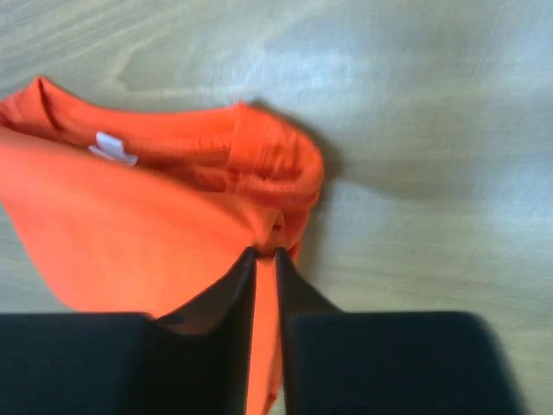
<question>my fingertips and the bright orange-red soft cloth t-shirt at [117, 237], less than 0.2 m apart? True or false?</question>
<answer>True</answer>
